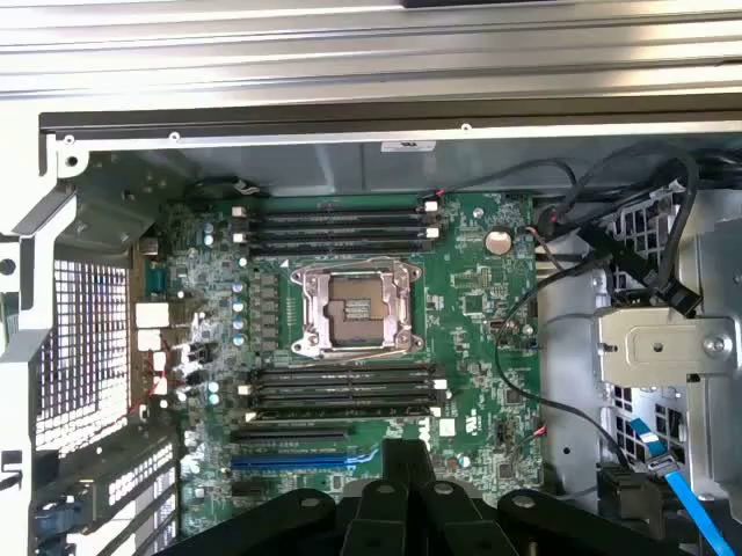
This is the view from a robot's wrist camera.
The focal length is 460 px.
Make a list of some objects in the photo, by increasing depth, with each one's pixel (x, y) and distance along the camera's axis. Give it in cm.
- blue strap: [676, 481], 24.2 cm
- black cable: [686, 160], 24.9 cm
- black cable: [559, 163], 27.1 cm
- silver metal bracket: [659, 346], 28.0 cm
- black cable: [589, 264], 30.8 cm
- black memory slot: [288, 416], 34.8 cm
- blue expansion slot: [300, 461], 35.1 cm
- black memory slot: [328, 401], 35.4 cm
- black memory slot: [275, 377], 35.5 cm
- black memory slot: [341, 390], 35.5 cm
- silver metal bracket: [387, 280], 35.6 cm
- black memory slot: [370, 367], 35.6 cm
- black memory slot: [416, 246], 35.9 cm
- green motherboard: [249, 304], 36.0 cm
- black memory slot: [395, 214], 36.0 cm
- black memory slot: [355, 238], 36.0 cm
- black memory slot: [304, 227], 36.0 cm
- black cable: [561, 229], 36.3 cm

